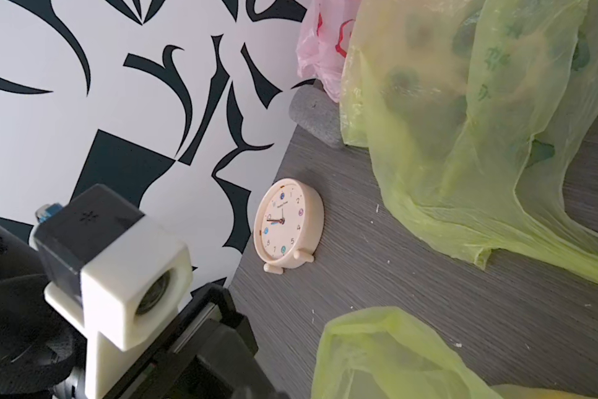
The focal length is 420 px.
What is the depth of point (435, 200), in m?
0.428
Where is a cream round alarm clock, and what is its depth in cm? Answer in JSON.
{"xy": [290, 215], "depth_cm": 61.5}
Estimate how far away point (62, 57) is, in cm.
59.2
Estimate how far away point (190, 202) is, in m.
0.742
